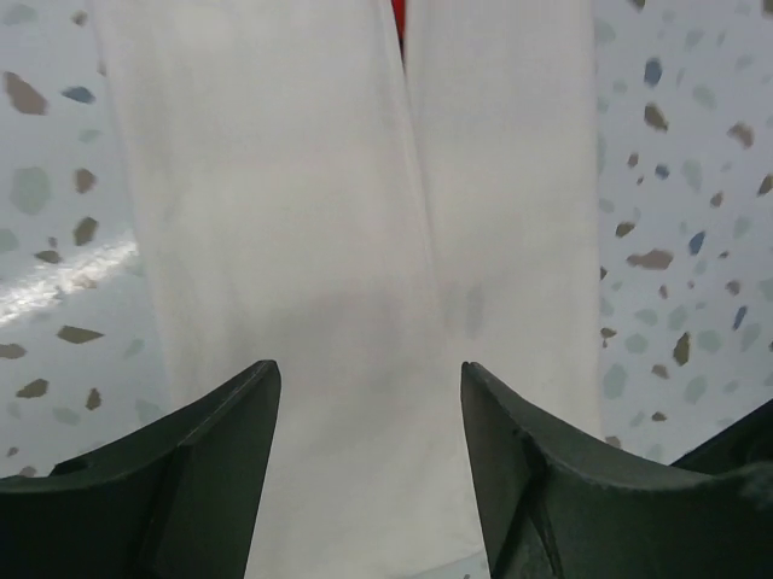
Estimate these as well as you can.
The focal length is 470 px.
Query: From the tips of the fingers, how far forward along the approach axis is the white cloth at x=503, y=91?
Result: The white cloth at x=503, y=91: 16.5 cm.
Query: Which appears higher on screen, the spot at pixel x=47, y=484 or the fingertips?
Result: In the photo, the fingertips appear higher than the spot at pixel x=47, y=484.
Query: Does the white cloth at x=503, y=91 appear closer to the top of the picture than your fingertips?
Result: Yes.
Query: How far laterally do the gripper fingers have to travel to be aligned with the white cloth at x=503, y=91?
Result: My estimate is 6.7 cm right.
